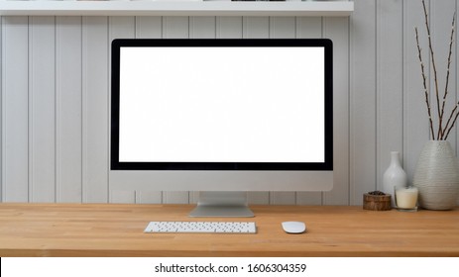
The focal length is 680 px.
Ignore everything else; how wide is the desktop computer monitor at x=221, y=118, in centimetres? Roughly 62.5 centimetres
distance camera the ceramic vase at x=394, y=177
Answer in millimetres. Roughly 2096 millimetres
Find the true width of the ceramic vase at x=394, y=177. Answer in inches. Roughly 2.9 inches
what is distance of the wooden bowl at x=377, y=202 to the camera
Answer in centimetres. Roughly 204.9 centimetres
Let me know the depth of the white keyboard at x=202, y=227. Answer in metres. Roughly 1.786 metres
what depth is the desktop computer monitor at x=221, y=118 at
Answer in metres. Roughly 1.935 metres
